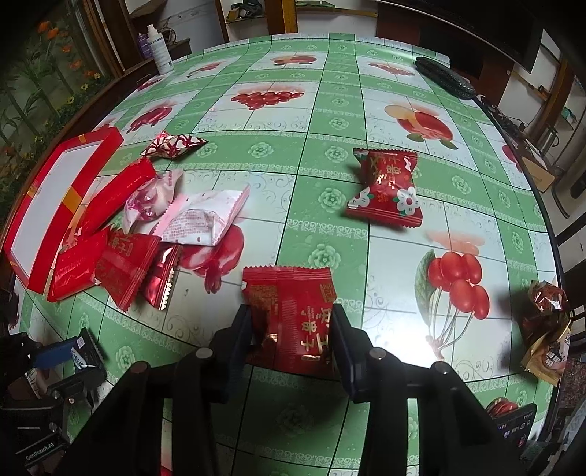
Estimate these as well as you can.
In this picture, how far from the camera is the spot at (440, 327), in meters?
0.116 meters.

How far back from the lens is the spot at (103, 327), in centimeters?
13.1 centimeters.

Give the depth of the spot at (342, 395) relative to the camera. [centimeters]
10.6 centimeters.

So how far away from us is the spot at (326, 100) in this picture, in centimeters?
22.3 centimeters.

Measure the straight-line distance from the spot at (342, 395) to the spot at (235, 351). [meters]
0.071 meters.

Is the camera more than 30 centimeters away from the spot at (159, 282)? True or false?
False.

